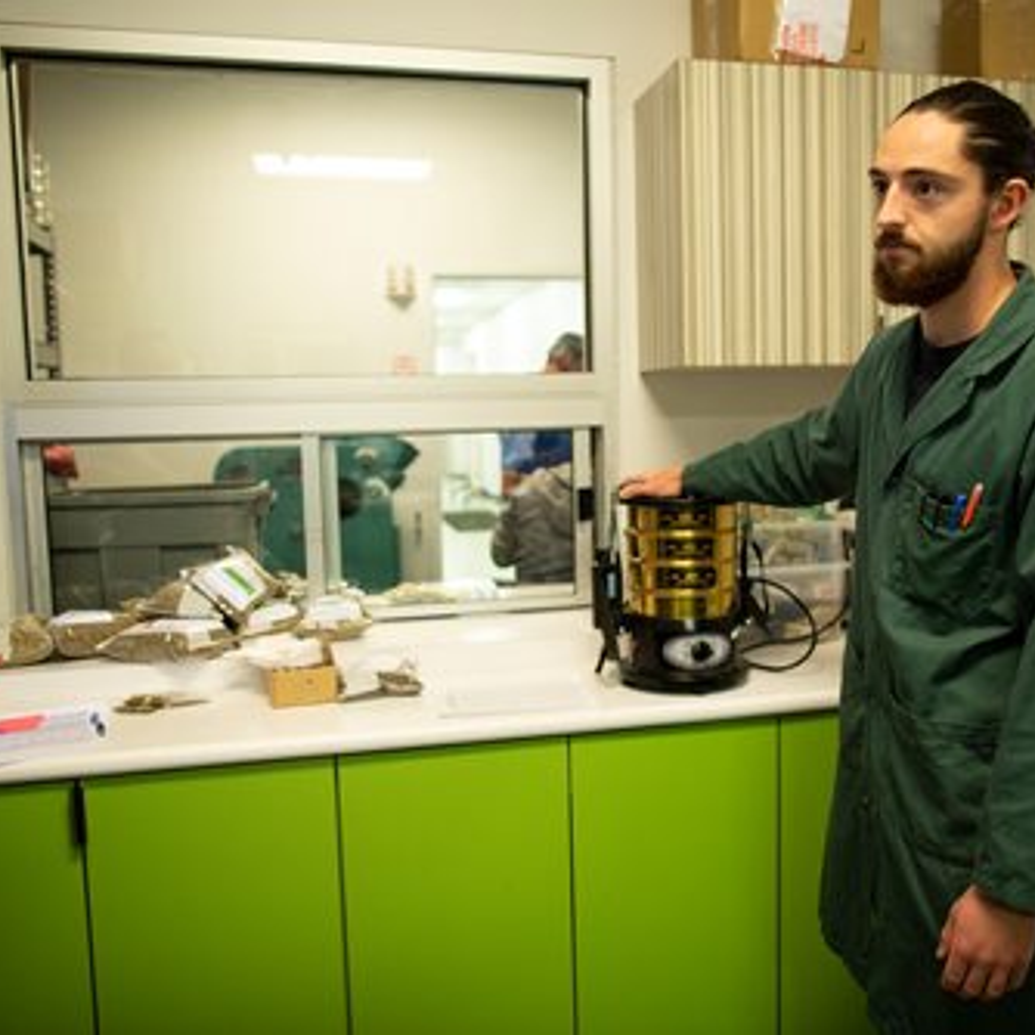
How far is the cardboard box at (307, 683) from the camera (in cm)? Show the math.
Opposite edges: (264, 689), (342, 682)
True size ≈ 14.6 cm
Size in pixels = √((342 - 264)² + (689 - 682)²) = 78 px
Focal length ≈ 1030 px
Depth = focal length · true size / size in pixels = 1030 · 14.6 / 78 = 192.8 cm
